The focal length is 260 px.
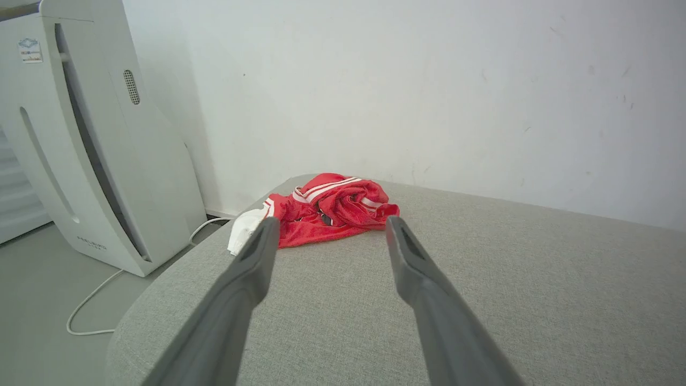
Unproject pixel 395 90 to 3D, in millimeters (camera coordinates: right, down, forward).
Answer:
(135, -293, 664)

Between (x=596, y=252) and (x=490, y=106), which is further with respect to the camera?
(x=490, y=106)

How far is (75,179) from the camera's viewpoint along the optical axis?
66.4 cm

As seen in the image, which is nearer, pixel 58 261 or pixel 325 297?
pixel 325 297

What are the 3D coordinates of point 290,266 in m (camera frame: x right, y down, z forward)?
(-0.069, 0.081, 0.343)

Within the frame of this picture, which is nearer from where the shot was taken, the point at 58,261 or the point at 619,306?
the point at 619,306

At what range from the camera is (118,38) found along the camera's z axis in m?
0.624

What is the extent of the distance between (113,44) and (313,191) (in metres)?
0.679

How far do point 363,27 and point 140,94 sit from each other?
0.632m

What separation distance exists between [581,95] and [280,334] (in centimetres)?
73.1

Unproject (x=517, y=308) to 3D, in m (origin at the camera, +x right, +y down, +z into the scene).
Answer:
(0.187, 0.111, 0.275)

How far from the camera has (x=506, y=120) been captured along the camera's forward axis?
604 mm

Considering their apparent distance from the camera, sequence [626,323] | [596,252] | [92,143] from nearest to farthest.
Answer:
[626,323] → [596,252] → [92,143]

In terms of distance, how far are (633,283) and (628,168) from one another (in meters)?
0.429

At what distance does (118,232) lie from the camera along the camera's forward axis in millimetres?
747

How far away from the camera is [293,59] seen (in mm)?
720

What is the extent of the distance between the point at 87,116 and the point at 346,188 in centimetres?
69.3

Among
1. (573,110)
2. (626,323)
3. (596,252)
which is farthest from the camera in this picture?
(573,110)

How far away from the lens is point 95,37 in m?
0.577

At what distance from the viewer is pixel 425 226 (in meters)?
0.407

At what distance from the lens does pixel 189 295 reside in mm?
320

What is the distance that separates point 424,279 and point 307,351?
0.742 feet

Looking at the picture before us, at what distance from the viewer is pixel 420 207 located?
0.466 meters
